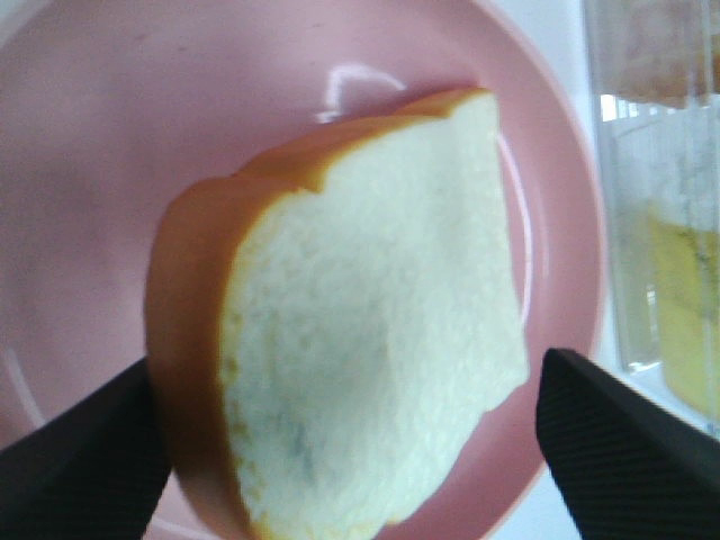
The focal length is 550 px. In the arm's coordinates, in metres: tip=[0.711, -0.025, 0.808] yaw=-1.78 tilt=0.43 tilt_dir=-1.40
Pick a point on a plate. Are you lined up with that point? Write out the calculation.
Plate: at (133, 100)
Where the gripper would land: (275, 305)
Error right in the picture ≈ -0.039 m
Error up in the picture ≈ 0.061 m
Picture right, in the arm's axes = (cos(yaw), sin(yaw)) = (cos(-1.78), sin(-1.78)) = (-0.208, -0.978)
Picture up, in the arm's axes = (-sin(yaw), cos(yaw)) = (0.978, -0.208)
Move = error right × picture right + error up × picture up = -0.039 × (-0.208, -0.978) + 0.061 × (0.978, -0.208) = (0.068, 0.025) m
Goal = tip + move = (0.711, -0.025) + (0.068, 0.025) = (0.779, 0.000) m
Length of the move = √(0.068² + 0.025²) = 0.072 m
Lined up (within 0.02 m)? 0.072 ≥ 0.02, so no
